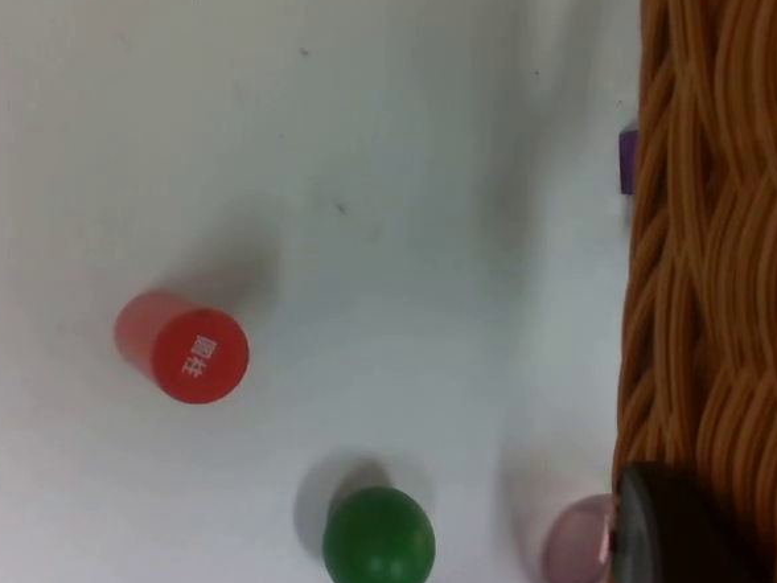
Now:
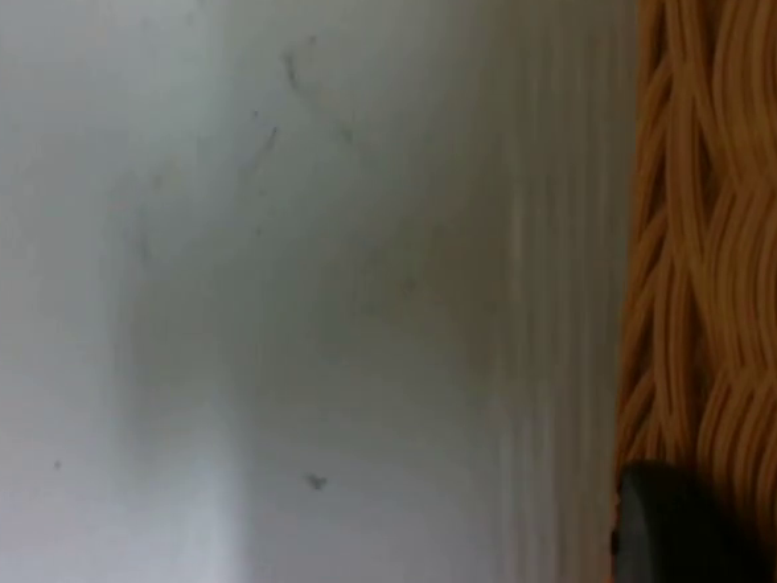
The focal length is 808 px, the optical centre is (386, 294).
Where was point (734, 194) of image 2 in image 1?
moved
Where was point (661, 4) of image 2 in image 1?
moved
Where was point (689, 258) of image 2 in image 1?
moved
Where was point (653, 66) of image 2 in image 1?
moved
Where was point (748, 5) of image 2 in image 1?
moved
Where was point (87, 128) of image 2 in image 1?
out of view
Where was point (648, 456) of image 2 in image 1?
on the gripper
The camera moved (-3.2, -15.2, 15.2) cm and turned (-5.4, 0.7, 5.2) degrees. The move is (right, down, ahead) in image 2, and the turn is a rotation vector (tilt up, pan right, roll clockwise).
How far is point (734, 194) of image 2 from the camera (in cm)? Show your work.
Match in image 1: it moved, so can't triangulate
Estimated depth: about 11.3 cm
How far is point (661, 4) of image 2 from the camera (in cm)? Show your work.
Match in image 1: it moved, so can't triangulate
Estimated depth: about 12.5 cm
